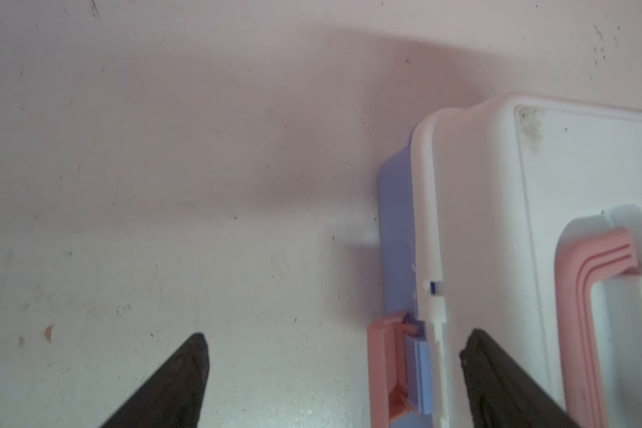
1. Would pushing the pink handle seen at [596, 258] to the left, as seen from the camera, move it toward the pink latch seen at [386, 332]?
yes
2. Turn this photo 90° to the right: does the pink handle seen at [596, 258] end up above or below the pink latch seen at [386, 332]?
below
